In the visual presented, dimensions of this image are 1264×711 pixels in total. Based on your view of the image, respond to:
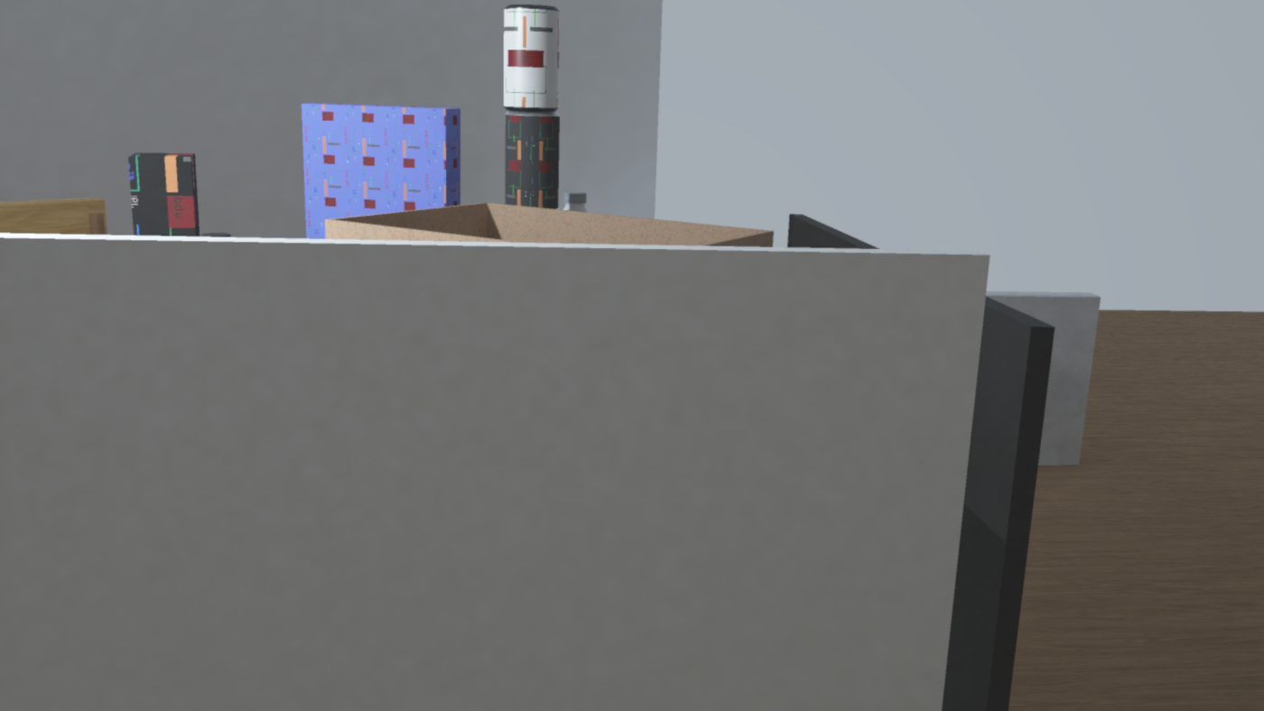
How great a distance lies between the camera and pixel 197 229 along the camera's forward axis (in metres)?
1.342

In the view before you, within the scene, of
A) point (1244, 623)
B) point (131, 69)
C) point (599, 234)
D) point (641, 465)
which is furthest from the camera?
point (131, 69)

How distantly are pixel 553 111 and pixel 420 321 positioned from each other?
2.138 ft

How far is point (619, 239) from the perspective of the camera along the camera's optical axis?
1254 mm

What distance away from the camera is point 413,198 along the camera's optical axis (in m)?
1.387

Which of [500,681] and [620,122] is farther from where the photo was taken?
[620,122]

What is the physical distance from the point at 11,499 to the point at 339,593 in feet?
0.746

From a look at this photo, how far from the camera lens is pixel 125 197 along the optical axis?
4476 millimetres

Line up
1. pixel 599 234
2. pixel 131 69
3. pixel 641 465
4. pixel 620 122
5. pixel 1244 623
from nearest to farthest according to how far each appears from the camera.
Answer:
pixel 641 465, pixel 599 234, pixel 1244 623, pixel 131 69, pixel 620 122

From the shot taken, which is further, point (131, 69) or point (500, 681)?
point (131, 69)

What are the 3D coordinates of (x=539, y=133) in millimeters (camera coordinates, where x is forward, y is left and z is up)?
(1336, 111, 267)

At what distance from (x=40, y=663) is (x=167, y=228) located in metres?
0.645

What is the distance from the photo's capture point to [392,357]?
75.9 cm

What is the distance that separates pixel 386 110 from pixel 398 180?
0.283 ft

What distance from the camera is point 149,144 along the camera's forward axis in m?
4.512

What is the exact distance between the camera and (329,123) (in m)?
1.386

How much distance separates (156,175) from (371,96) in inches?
163.40

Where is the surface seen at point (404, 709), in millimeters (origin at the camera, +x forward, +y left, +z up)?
(821, 168, -261)

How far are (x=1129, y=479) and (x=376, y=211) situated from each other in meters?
2.751

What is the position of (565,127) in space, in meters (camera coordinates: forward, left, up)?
(6.230, 0.371, 1.274)

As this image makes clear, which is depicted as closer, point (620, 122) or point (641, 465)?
point (641, 465)

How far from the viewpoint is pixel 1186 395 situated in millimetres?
4388

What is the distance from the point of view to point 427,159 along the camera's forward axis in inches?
54.02
